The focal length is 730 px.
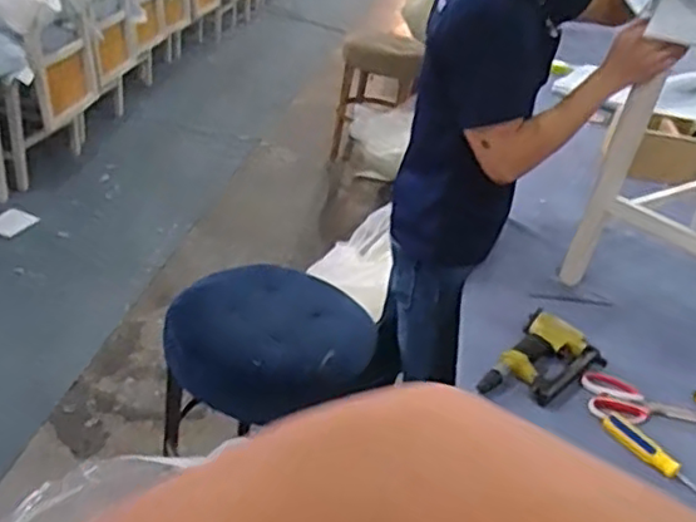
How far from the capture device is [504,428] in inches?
7.75

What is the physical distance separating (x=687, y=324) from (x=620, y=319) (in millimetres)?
135

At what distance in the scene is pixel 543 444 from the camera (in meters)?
0.192

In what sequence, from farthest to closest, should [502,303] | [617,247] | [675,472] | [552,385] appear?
[617,247] > [502,303] > [552,385] > [675,472]

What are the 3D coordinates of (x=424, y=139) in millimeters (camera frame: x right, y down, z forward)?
(152, -242, 1493)

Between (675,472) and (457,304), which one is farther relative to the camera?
(457,304)

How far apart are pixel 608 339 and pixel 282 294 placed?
69.3 centimetres

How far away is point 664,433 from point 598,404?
0.100 metres

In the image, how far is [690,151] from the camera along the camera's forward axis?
213.4 centimetres

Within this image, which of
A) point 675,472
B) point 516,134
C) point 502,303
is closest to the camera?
point 675,472

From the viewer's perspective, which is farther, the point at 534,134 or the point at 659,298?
the point at 659,298

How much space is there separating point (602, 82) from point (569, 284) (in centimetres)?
41.8

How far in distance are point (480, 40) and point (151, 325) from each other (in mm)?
1529

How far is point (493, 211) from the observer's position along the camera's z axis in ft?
5.116

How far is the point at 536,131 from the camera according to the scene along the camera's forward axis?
1.332m

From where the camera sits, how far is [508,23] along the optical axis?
1.297 metres

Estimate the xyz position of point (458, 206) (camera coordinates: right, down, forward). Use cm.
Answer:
(22.1, -11.0, 150.4)

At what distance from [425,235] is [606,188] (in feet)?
1.168

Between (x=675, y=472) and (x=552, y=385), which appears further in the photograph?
(x=552, y=385)

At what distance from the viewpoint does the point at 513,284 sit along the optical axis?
4.943 feet

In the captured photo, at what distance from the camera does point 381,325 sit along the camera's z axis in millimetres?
1803

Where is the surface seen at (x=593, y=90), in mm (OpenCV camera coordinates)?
(431, -299, 1336)

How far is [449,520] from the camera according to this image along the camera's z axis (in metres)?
0.182
